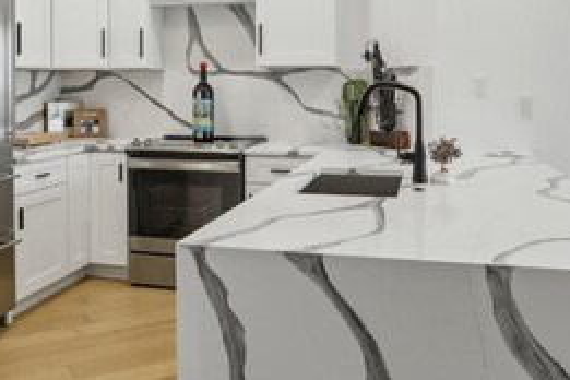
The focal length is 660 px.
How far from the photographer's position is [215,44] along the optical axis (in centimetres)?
432

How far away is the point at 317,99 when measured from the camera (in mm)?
4271

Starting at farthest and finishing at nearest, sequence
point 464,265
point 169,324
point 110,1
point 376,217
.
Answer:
point 110,1 → point 169,324 → point 376,217 → point 464,265

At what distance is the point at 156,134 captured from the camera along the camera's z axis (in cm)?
445

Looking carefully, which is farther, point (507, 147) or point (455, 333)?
point (507, 147)

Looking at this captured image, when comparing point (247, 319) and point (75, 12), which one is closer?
point (247, 319)

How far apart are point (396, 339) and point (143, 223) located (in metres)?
2.76

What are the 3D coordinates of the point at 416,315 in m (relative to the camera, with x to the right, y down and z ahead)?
(0.26, 0.24, 1.39)

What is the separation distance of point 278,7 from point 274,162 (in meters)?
0.96

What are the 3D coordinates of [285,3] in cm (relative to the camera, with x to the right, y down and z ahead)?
(0, -115, 391)

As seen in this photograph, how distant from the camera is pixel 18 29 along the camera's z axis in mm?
3527

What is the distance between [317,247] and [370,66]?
2.85 meters

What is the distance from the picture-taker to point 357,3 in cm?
411

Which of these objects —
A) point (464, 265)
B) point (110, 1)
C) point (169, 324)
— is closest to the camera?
point (464, 265)

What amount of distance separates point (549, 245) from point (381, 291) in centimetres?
38

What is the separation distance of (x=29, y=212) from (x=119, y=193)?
0.66 m

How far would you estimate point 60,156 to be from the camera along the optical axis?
3665 millimetres

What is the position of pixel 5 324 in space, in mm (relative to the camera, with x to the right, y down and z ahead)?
(-1403, 660, 3318)

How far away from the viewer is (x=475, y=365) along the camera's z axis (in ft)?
4.52

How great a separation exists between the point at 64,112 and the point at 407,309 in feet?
11.1

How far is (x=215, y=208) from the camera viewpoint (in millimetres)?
3858

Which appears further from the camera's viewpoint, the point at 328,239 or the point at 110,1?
the point at 110,1

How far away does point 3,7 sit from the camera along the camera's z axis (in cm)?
292
